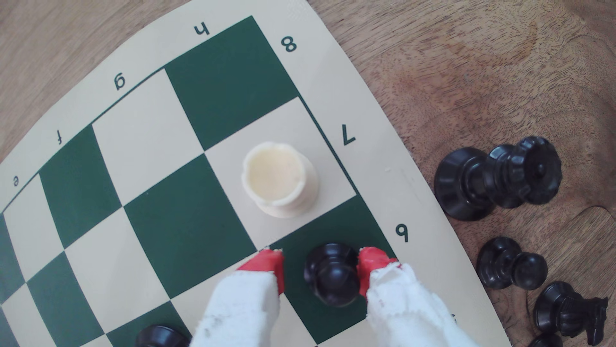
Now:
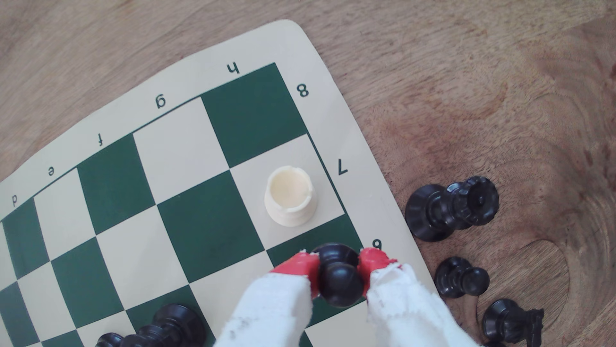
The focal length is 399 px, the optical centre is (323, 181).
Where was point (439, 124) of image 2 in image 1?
[464, 72]
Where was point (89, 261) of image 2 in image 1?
[61, 280]
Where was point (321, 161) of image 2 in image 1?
[320, 130]
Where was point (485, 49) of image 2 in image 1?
out of view
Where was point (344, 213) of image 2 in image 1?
[355, 194]
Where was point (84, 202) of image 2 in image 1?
[50, 212]
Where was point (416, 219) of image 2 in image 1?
[448, 193]
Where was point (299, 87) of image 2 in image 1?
[284, 40]
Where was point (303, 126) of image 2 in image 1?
[293, 88]
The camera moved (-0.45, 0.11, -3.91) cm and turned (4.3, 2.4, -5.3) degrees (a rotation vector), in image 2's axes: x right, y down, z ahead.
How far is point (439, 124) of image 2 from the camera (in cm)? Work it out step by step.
Match in image 1: (464, 72)
Lens distortion: too large to triangulate
Estimated depth ≈ 17.6 cm
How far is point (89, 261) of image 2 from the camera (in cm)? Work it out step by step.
Match in image 1: (61, 280)
Lens distortion: too large to triangulate
Estimated depth ≈ 15.4 cm
